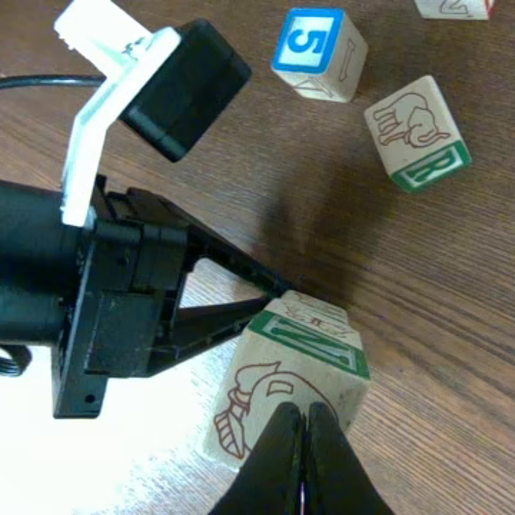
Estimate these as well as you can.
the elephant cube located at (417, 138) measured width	3.0 cm
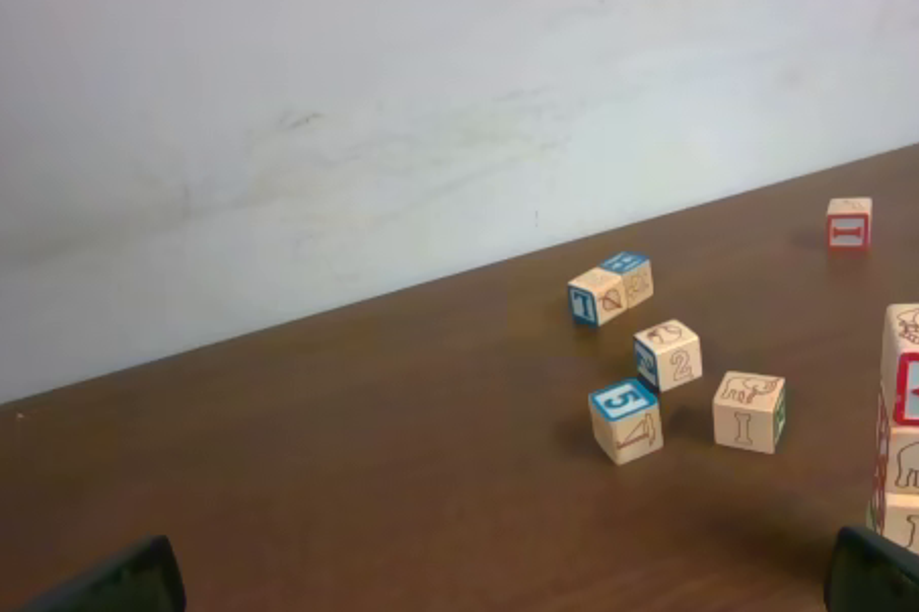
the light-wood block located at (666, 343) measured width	4.1 cm
